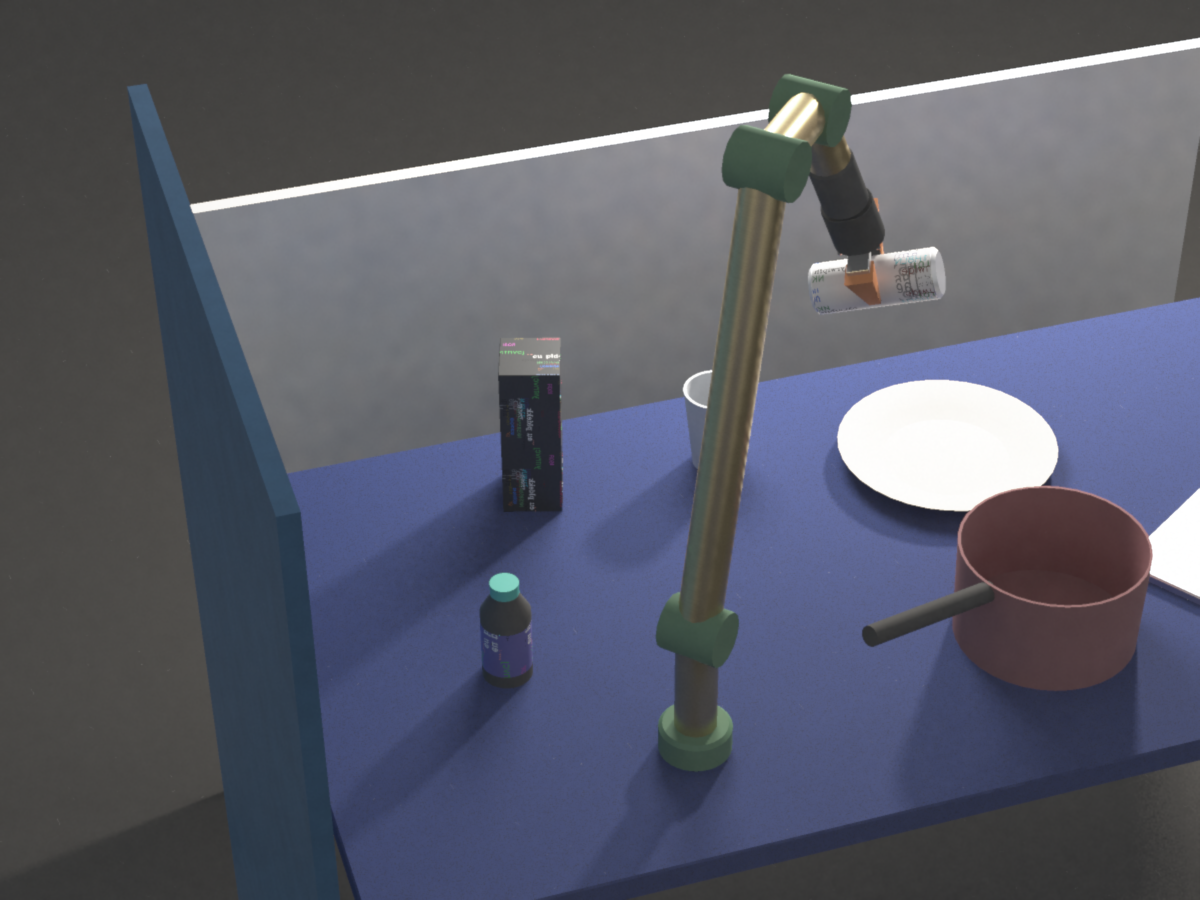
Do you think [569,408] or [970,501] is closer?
[970,501]

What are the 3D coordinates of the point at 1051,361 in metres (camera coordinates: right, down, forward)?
(0.552, -0.108, 3.021)

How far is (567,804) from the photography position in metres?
2.417

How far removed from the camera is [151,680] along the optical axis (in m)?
3.620

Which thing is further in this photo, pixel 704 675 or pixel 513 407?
pixel 513 407

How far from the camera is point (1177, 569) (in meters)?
2.680

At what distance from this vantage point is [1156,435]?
2897 millimetres

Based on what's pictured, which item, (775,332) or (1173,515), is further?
(775,332)

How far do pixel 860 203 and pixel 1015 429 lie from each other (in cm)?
55.8

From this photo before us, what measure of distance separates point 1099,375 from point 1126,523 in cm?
43.6

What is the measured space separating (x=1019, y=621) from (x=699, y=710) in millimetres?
347

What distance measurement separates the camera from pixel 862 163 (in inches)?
123.32

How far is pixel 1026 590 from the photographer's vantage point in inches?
104.96

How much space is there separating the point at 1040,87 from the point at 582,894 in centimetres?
133.6

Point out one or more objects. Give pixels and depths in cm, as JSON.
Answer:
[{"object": "bottle", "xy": [506, 634], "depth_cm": 250.8}, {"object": "can", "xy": [892, 280], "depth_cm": 251.4}]

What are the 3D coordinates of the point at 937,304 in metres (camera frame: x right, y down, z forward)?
(0.452, -0.195, 3.305)

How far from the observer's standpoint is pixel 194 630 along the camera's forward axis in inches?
146.03

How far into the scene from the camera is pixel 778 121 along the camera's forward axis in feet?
7.350
